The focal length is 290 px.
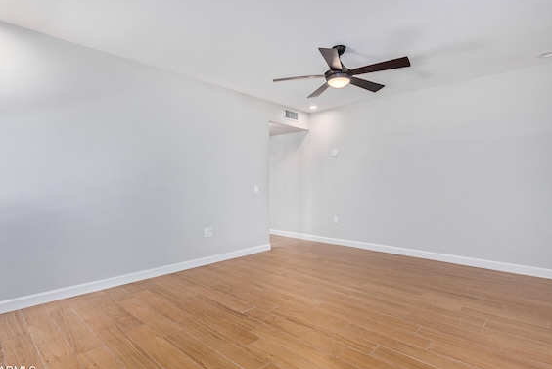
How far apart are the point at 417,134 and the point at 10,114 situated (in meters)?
4.78

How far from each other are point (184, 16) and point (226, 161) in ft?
6.85

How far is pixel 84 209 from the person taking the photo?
289cm

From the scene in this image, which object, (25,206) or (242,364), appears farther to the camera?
(25,206)

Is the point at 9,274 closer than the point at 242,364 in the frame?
No

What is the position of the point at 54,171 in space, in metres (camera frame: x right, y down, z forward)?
(-2.07, -0.12, 2.73)

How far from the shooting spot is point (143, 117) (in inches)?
131

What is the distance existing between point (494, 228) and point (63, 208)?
4895 mm

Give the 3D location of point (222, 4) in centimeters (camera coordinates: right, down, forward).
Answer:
(-41, -139, 221)

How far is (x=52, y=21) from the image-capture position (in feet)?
8.11

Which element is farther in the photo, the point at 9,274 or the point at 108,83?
the point at 108,83

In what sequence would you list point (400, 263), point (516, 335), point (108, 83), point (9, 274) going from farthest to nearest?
point (400, 263), point (108, 83), point (9, 274), point (516, 335)

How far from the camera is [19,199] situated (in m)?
2.56

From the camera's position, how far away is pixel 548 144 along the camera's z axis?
129 inches

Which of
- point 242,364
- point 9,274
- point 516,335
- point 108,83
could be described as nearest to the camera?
point 242,364

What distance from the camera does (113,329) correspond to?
7.15 ft

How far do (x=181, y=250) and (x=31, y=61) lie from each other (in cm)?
242

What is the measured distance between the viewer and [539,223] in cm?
333

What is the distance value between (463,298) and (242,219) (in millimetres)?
2891

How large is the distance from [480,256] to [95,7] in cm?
494

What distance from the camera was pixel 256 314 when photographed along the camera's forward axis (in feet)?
7.90

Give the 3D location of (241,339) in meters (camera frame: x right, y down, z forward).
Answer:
(-0.24, 1.08, 2.02)

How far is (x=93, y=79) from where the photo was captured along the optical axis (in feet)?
9.71
